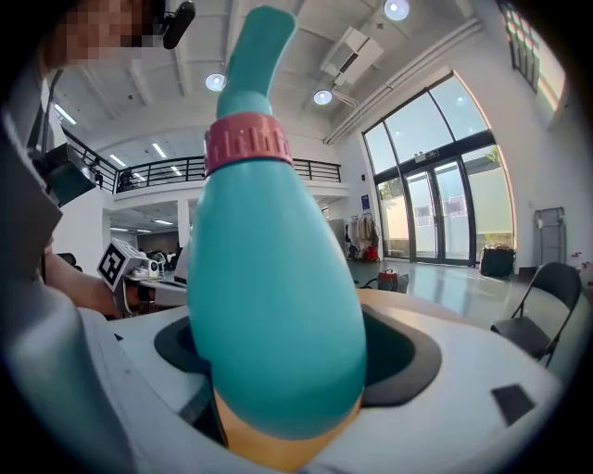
1. Could you check which is nearer to the camera, the ribbed pink collar or the spot at pixel (364, 124)?
Of the ribbed pink collar and the spot at pixel (364, 124), the shallower in depth is the ribbed pink collar.
2. At what distance from the camera does the spot at pixel (383, 287) appear (m)?
The range from the camera to the spot at pixel (383, 287) is 1.7 metres.
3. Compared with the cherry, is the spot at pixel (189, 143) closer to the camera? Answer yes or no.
I'd need a view that shows the cherry, and this one doesn't.
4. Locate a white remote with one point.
The camera can't see the white remote from here.
